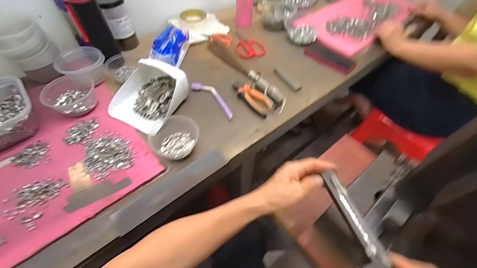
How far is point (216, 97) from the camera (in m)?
0.59
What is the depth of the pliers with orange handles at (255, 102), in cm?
60.9
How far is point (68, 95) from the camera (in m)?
0.52
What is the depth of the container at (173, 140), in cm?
51.3
